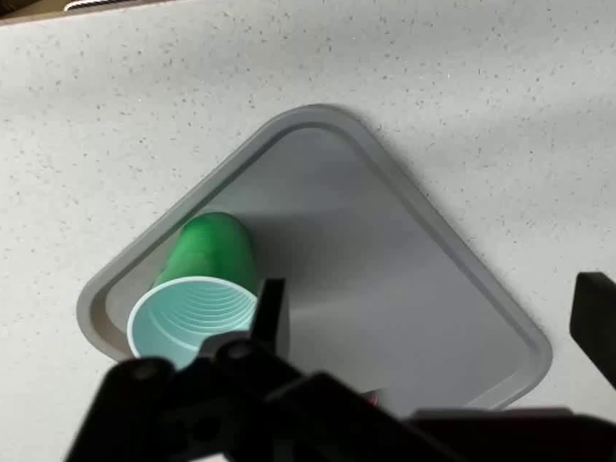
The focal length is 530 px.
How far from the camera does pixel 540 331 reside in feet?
1.71

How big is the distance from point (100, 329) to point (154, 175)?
154 mm

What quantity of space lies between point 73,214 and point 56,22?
14.4cm

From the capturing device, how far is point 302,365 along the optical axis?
0.53 metres

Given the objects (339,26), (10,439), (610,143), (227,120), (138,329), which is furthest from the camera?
(10,439)

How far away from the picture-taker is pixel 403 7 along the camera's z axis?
0.37 m

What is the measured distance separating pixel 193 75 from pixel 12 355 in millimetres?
310

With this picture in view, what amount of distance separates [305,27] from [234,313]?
8.53 inches

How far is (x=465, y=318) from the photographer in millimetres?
518

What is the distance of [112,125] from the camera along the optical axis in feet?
1.29

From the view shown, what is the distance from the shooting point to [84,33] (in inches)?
14.19

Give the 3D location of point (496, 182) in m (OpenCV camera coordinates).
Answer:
(0.161, -0.042, 0.446)

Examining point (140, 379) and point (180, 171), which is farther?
point (180, 171)

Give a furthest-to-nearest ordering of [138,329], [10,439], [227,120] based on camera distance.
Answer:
1. [10,439]
2. [227,120]
3. [138,329]

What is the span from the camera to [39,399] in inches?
20.50

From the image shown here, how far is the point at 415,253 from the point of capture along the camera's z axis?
472mm

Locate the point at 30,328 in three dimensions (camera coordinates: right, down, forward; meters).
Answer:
(-0.245, 0.086, 0.477)

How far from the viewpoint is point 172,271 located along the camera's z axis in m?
0.34

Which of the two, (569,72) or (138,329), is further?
(569,72)

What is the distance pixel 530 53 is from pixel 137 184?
0.32 m

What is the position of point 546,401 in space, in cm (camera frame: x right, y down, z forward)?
(27.5, 19.6, 59.4)

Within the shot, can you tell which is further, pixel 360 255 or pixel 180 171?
pixel 360 255

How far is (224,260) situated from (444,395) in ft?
1.10
